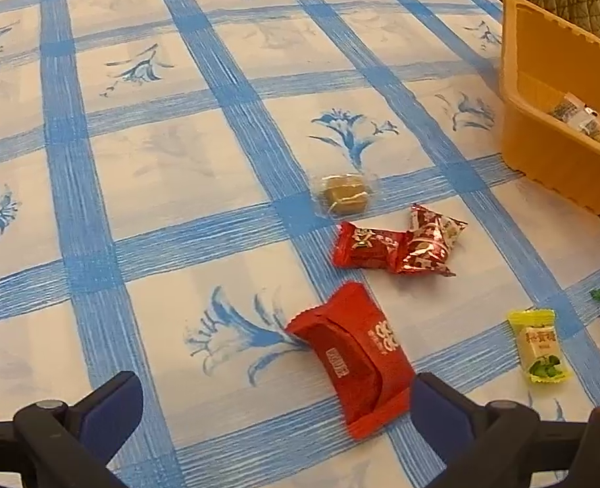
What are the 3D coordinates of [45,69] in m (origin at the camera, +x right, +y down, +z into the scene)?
(-0.195, -0.137, 0.327)

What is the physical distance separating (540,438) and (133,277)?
0.204 m

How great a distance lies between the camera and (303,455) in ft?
0.656

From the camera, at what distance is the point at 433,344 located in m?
0.242

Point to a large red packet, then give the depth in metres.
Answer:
(355, 357), 0.206 metres

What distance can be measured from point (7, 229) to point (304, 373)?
0.181 m

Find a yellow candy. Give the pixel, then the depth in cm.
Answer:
(540, 346), 23.7 cm

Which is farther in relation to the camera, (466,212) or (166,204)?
(466,212)

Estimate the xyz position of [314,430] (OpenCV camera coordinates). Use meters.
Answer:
(0.007, 0.083, 0.207)

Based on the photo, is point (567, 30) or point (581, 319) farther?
point (567, 30)

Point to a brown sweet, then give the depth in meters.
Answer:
(343, 191), 0.278 meters

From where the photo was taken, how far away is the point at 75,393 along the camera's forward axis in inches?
7.78

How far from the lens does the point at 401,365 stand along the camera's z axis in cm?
21.3

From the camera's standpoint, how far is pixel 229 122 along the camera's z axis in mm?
313

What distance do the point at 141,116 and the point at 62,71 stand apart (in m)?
0.090

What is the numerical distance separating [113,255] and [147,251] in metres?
0.018

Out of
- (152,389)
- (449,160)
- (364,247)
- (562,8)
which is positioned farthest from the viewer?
(562,8)

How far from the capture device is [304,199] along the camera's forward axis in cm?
28.4

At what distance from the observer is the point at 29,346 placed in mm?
206

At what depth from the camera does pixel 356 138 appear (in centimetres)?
32.4
